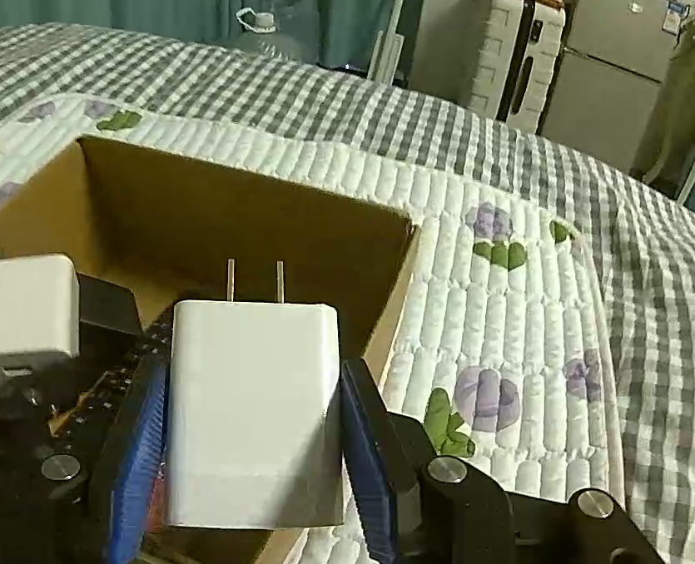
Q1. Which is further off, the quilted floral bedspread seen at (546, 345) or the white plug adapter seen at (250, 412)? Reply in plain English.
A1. The quilted floral bedspread is further.

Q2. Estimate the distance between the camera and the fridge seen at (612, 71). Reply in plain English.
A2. Looks like 149.8 centimetres.

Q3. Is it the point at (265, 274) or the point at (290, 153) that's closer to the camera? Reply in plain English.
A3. That would be the point at (265, 274).

